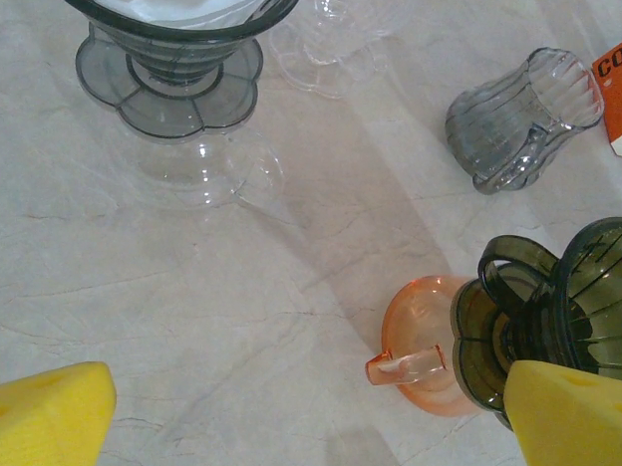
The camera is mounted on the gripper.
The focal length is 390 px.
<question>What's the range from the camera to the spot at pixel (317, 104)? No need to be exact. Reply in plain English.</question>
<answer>The spot at pixel (317, 104) lies at roughly 35 cm from the camera.</answer>
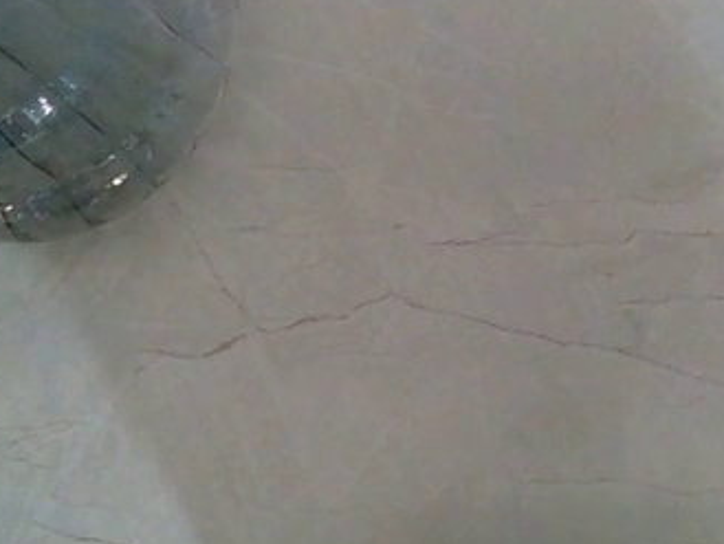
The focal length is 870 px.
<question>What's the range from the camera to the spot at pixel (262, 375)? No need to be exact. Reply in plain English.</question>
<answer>The spot at pixel (262, 375) lies at roughly 22 cm from the camera.</answer>
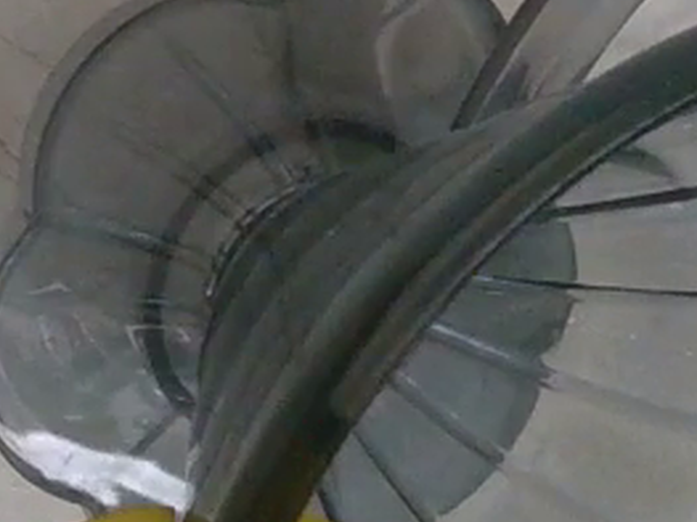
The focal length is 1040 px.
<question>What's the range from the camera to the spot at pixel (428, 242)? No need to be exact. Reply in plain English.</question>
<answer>The spot at pixel (428, 242) lies at roughly 7 cm from the camera.</answer>
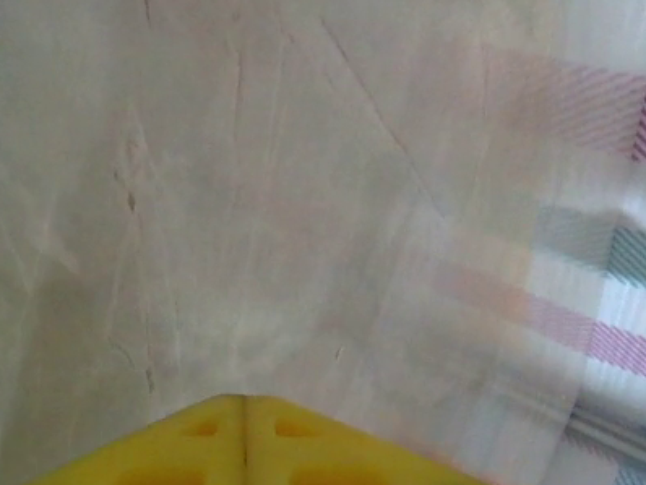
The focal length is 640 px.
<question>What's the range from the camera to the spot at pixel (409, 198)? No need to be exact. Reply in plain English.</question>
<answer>The spot at pixel (409, 198) lies at roughly 17 cm from the camera.</answer>
